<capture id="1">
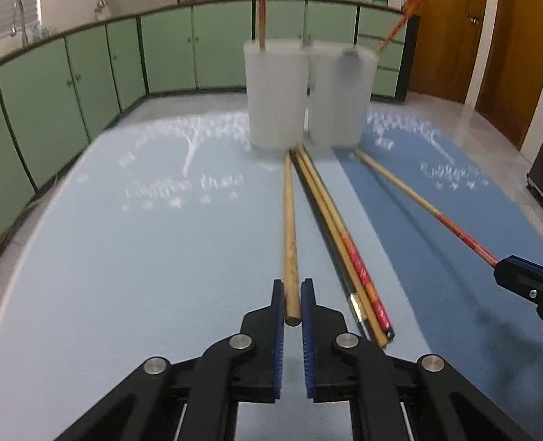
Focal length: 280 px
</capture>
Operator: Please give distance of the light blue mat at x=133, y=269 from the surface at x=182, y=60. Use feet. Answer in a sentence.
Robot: The distance from the light blue mat at x=133, y=269 to the surface at x=182, y=60 is 7.1 feet.
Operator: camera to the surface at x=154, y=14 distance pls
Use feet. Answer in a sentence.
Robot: The surface at x=154, y=14 lies at roughly 5.1 feet from the camera.
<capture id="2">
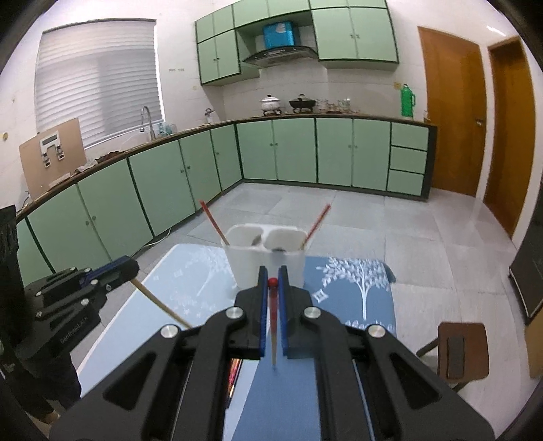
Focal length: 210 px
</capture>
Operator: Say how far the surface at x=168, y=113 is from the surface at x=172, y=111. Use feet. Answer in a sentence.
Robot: Measured point to point, the surface at x=168, y=113 and the surface at x=172, y=111 are 0.2 feet apart.
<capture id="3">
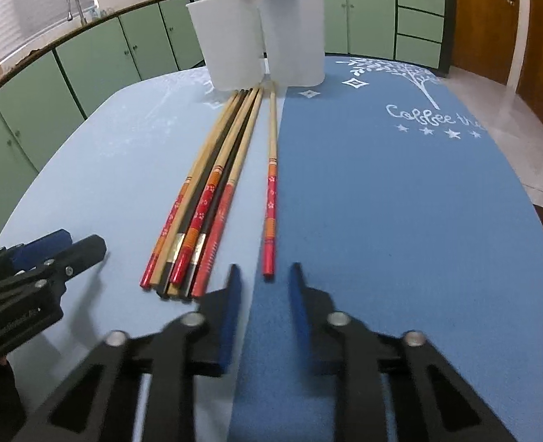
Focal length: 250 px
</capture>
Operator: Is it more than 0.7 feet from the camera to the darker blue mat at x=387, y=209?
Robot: Nope.
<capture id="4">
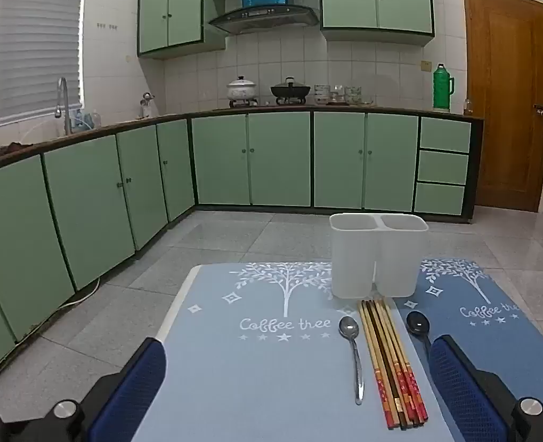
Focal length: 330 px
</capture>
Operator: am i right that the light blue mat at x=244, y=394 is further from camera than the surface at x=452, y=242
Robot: Nope.
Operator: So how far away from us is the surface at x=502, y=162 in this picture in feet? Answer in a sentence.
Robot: The surface at x=502, y=162 sits 7.6 feet from the camera.
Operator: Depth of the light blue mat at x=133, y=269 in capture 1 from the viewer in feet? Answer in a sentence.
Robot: The camera is separated from the light blue mat at x=133, y=269 in capture 1 by 0.7 feet.
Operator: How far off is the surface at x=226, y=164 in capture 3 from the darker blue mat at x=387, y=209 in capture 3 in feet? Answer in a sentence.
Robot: As the crow flies, the darker blue mat at x=387, y=209 in capture 3 to the surface at x=226, y=164 in capture 3 is 0.4 feet.
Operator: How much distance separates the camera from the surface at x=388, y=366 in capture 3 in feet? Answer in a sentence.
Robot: The range from the camera to the surface at x=388, y=366 in capture 3 is 0.2 feet.
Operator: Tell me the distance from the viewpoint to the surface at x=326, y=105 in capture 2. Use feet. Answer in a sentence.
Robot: The distance between the camera and the surface at x=326, y=105 in capture 2 comes out to 5.9 feet.
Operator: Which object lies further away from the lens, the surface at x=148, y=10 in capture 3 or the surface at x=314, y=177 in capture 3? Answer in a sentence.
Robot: Seen from the camera, of the surface at x=148, y=10 in capture 3 and the surface at x=314, y=177 in capture 3 the further one is the surface at x=148, y=10 in capture 3.
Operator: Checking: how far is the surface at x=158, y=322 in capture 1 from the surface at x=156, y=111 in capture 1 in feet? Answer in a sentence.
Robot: Taking depth into account, the surface at x=158, y=322 in capture 1 and the surface at x=156, y=111 in capture 1 are 6.7 feet apart.
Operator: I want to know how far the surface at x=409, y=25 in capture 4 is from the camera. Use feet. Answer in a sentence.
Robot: Along the camera's viewing axis, the surface at x=409, y=25 in capture 4 is 5.9 feet out.
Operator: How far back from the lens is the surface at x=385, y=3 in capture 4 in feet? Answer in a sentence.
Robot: Measured from the camera, the surface at x=385, y=3 in capture 4 is 5.9 feet away.
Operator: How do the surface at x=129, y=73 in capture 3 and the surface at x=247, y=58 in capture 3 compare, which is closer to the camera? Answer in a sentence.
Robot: Of the surface at x=129, y=73 in capture 3 and the surface at x=247, y=58 in capture 3, the shallower in depth is the surface at x=247, y=58 in capture 3.
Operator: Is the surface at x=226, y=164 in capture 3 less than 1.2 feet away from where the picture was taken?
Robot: Yep.
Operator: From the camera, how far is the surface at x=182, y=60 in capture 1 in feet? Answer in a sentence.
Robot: Seen from the camera, the surface at x=182, y=60 in capture 1 lies at a depth of 6.0 feet.
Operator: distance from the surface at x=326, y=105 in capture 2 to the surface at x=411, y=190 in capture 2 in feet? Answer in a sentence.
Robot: The surface at x=326, y=105 in capture 2 and the surface at x=411, y=190 in capture 2 sit about 3.9 feet from each other.
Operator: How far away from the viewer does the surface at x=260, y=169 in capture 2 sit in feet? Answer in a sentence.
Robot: The surface at x=260, y=169 in capture 2 appears at a camera distance of 7.8 feet.
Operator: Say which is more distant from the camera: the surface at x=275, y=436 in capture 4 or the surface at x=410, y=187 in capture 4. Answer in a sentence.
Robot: When the surface at x=275, y=436 in capture 4 and the surface at x=410, y=187 in capture 4 are compared by camera distance, the farther is the surface at x=410, y=187 in capture 4.
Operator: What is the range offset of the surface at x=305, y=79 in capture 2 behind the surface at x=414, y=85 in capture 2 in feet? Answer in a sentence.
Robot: The range offset of the surface at x=305, y=79 in capture 2 beyond the surface at x=414, y=85 in capture 2 is 1.7 feet.
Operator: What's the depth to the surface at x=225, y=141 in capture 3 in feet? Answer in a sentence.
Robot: From the lens, the surface at x=225, y=141 in capture 3 is about 0.6 feet away.
